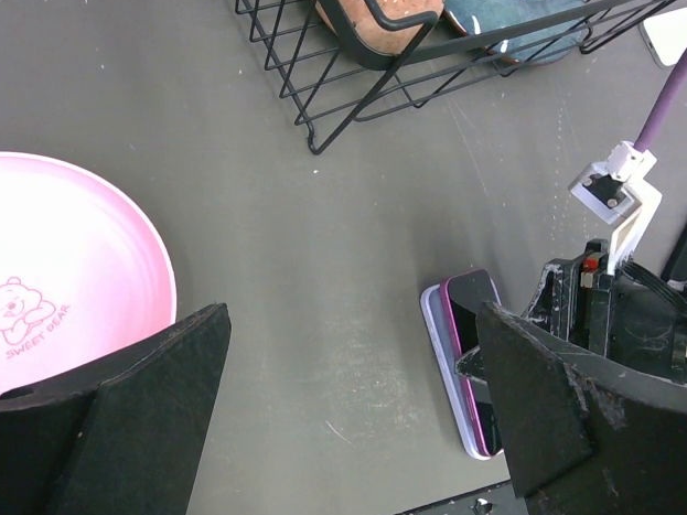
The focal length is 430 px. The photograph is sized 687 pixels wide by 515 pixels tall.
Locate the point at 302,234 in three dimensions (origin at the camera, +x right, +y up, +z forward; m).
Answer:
(-0.033, 0.019, 0.354)

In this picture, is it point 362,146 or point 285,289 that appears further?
point 362,146

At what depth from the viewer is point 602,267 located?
10.54 inches

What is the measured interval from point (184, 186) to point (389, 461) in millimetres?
269

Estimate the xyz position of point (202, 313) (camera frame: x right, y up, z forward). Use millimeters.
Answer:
(-43, -17, 131)

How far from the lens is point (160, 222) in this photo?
0.321 metres

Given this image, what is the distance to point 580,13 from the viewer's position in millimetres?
295

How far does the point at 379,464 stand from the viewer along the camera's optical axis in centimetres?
33.7

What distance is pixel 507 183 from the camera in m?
0.436

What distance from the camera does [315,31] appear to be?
390 mm

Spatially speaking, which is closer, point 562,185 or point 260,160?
point 260,160

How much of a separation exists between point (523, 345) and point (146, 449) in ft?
0.298

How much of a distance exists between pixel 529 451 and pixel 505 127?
41.2 centimetres

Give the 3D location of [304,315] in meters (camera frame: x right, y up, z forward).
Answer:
(-0.030, -0.046, 0.342)

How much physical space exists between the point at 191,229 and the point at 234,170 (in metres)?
0.059

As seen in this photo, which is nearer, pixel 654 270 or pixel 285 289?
pixel 285 289

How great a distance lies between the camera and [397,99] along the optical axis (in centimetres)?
41.2

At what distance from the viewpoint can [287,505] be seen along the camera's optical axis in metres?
0.310

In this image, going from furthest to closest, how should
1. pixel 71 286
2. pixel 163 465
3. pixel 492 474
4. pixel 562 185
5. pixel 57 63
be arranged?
pixel 562 185, pixel 492 474, pixel 57 63, pixel 71 286, pixel 163 465

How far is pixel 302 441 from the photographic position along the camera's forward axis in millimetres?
322

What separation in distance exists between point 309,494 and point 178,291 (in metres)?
0.178

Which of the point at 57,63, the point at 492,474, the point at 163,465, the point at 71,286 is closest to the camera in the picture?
the point at 163,465

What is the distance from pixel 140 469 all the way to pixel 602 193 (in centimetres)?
28.4
